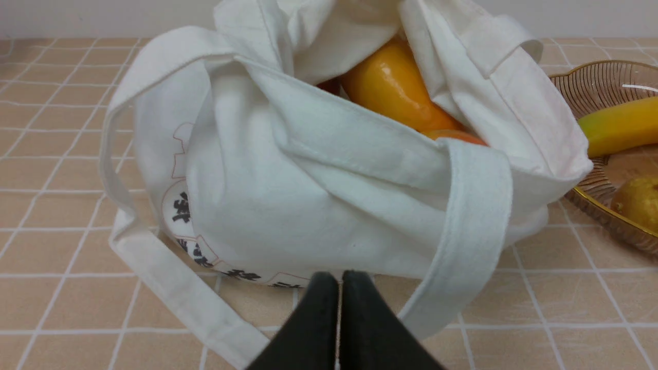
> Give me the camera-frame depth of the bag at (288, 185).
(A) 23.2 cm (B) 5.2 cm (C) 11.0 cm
(A) 23.2 cm
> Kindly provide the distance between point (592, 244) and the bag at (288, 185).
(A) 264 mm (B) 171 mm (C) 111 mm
(A) 264 mm
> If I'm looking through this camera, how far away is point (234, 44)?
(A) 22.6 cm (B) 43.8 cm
(A) 22.6 cm
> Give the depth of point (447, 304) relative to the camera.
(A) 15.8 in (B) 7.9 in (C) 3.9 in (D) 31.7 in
(B) 7.9 in
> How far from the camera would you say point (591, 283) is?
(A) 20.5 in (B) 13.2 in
(B) 13.2 in
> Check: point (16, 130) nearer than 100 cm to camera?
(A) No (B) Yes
(B) Yes
